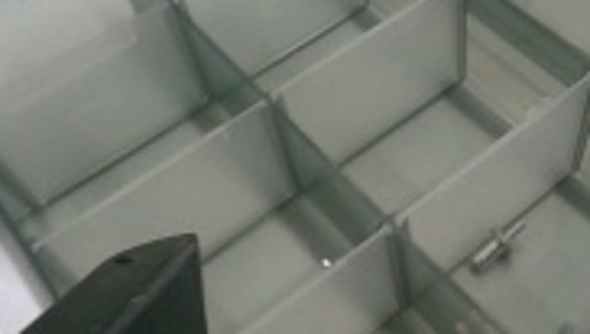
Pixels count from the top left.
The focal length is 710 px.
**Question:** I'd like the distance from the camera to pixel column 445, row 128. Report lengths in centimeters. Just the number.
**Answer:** 21.2

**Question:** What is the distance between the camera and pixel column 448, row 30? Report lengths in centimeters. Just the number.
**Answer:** 20.1

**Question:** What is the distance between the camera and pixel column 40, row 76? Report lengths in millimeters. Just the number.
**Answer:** 199

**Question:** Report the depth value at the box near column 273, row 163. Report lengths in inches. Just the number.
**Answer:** 7.6

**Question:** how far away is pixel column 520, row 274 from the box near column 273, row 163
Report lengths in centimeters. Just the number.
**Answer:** 7.2

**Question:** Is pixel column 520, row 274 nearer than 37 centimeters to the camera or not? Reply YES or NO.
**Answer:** YES.

